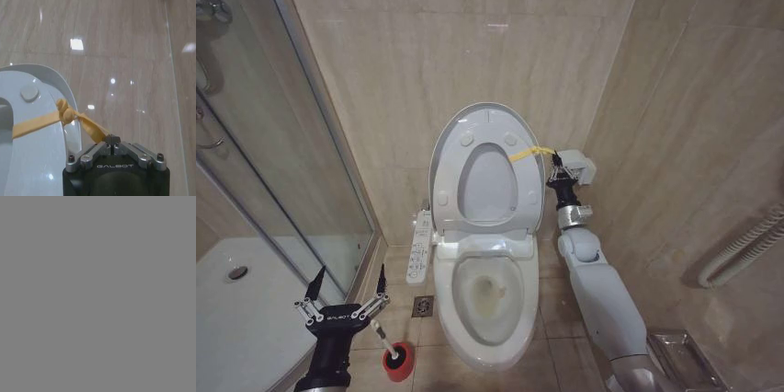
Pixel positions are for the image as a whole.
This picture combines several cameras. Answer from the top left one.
(1) From the camera's point of view, which is nearer: the surface at x=170, y=130 or the surface at x=28, y=36?
Solution: surface at x=170, y=130
(2) Which one is more distant from the lens: the surface at x=128, y=62 or the surface at x=6, y=33?
Solution: surface at x=6, y=33
(3) Estimate, in the real 3D scene, the distance from the surface at x=6, y=33 to the surface at x=63, y=18. Give it in centimetres. Roughly is fine. Just the number.
Solution: 39
(4) Checking: how far is the surface at x=4, y=51 from my camera right now? Give it in centimetres. Roughly is fine. Just the number.
Solution: 87
(5) Checking: how far is the surface at x=40, y=59 from my camera right now? Give it in centimetres. Roughly is fine. Just the number.
Solution: 82
